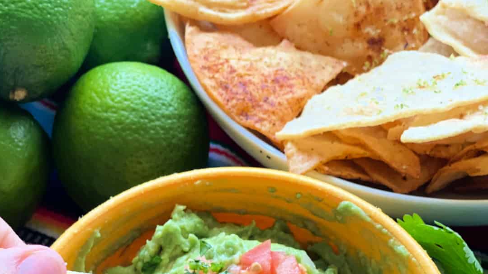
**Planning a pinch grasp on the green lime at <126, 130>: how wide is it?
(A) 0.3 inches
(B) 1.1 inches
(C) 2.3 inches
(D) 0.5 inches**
(C) 2.3 inches

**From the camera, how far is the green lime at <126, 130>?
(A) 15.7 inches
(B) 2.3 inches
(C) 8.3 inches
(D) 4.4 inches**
(A) 15.7 inches

